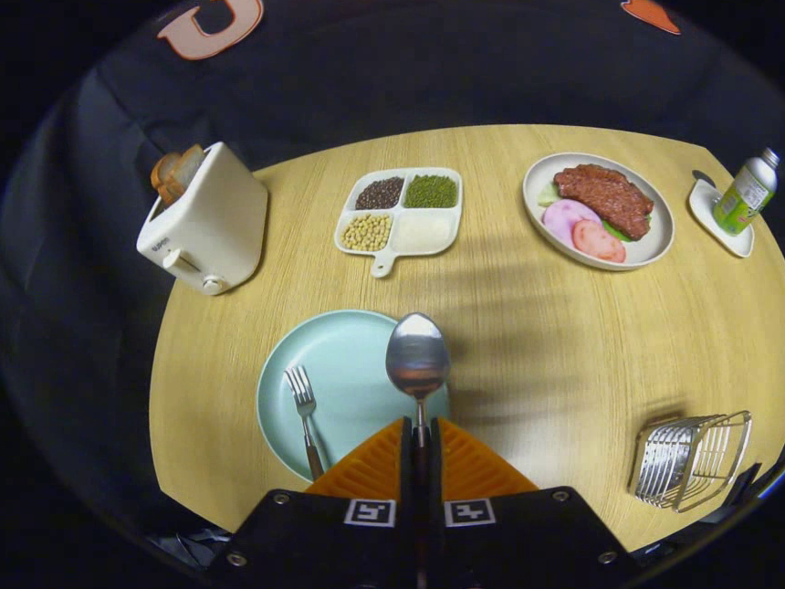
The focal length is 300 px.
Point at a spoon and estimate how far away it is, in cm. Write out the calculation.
Pixel: (416, 382)
Endpoints: (396, 387), (449, 370)
Size in pixels = sqrt((449 - 396)^2 + (387 - 370)^2) = 56 px
Physical size ≈ 2.9 cm
Distance from the camera = focal length * physical size / size in pixels = 300 * 2.9 / 56 = 15.5 cm
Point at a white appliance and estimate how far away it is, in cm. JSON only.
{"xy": [201, 236], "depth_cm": 28.0}
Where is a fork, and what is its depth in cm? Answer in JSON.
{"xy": [298, 380], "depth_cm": 29.7}
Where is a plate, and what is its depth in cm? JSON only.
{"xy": [335, 343], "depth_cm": 31.1}
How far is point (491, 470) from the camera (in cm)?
8.9
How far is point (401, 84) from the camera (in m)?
0.403
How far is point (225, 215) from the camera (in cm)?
31.9
